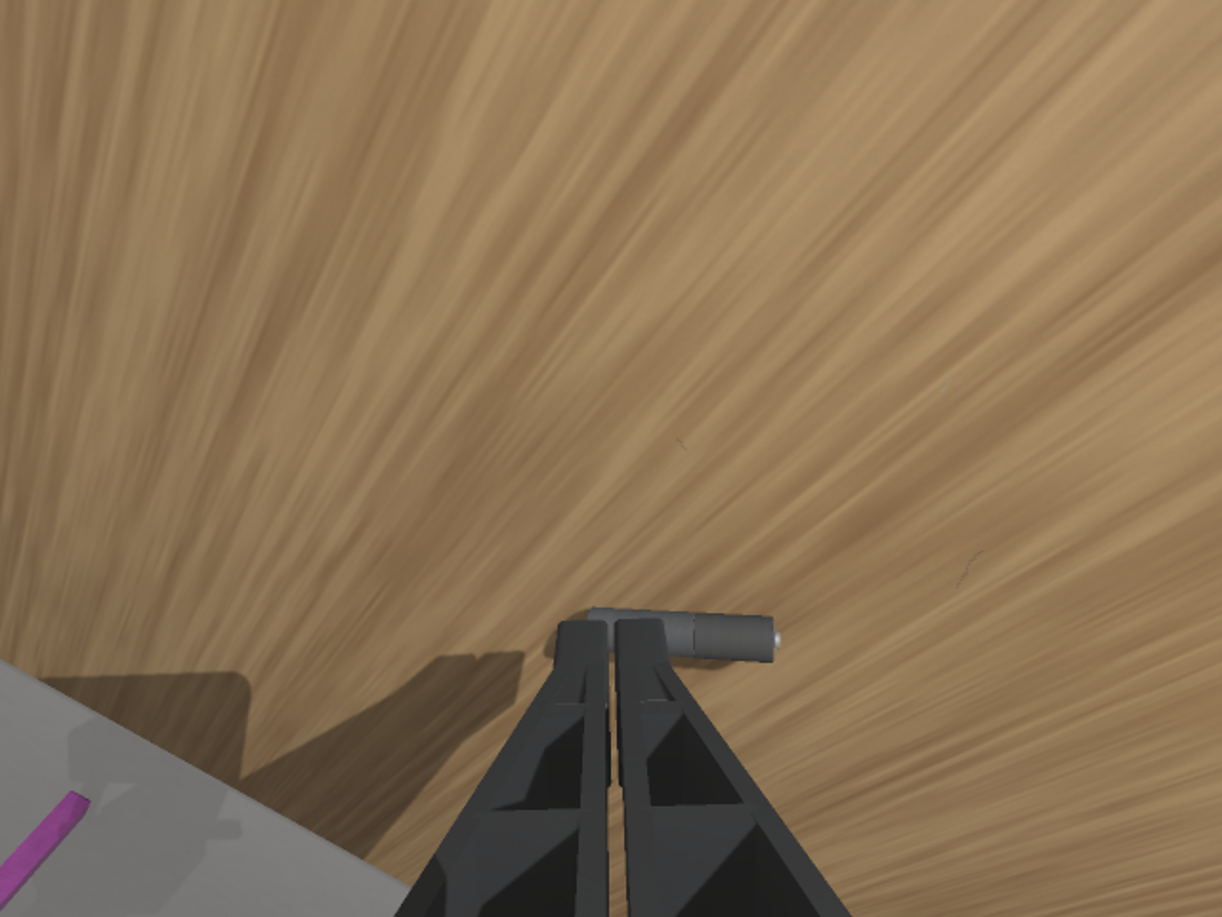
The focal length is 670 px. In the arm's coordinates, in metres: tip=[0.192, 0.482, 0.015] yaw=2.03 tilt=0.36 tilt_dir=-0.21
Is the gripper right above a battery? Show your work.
Battery: at (705, 633)
Where the gripper would land: (639, 550)
Gap right in the picture ≈ 0.017 m
Gap up in the picture ≈ -0.015 m
Picture right, in the arm's axes = (cos(yaw), sin(yaw)) = (cos(2.03), sin(2.03)) = (-0.443, 0.896)
Picture up, in the arm's axes = (-sin(yaw), cos(yaw)) = (-0.896, -0.443)
Move = gap right × picture right + gap up × picture up = 0.017 × (-0.443, 0.896) + (-0.015) × (-0.896, -0.443) = (0.006, 0.022) m
Target = tip + move = (0.192, 0.482) + (0.006, 0.022) = (0.198, 0.504) m
Length of the move = √(0.006² + 0.022²) = 0.023 m
Lined up (within 0.02 m)? 0.023 ≥ 0.02, so no
